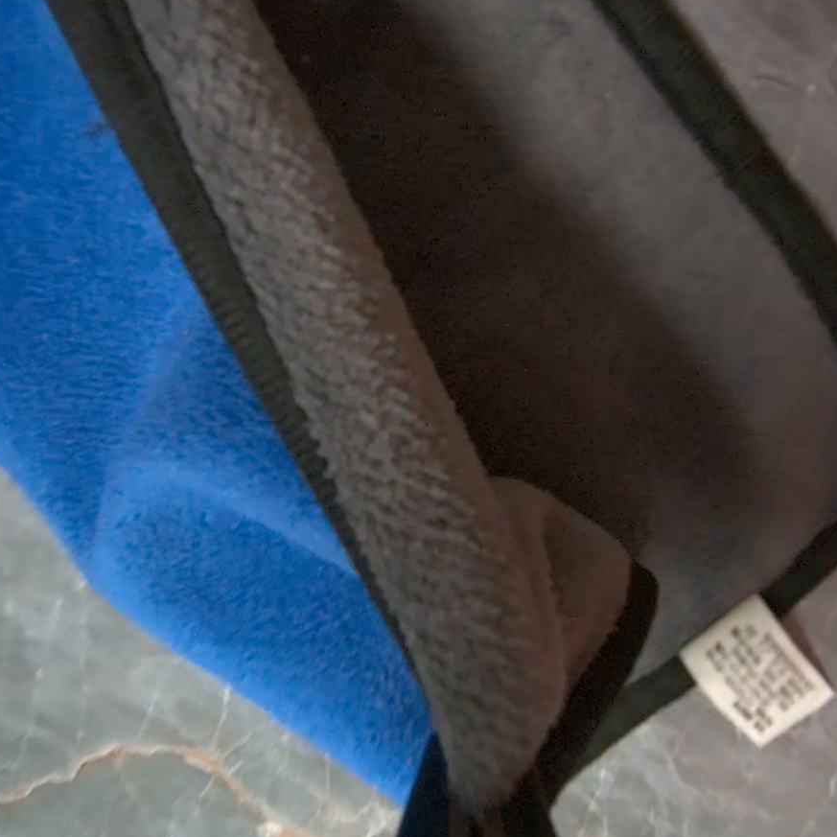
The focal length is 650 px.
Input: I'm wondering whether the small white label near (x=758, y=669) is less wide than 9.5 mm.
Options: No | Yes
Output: No
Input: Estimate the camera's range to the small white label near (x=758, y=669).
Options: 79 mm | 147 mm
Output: 147 mm
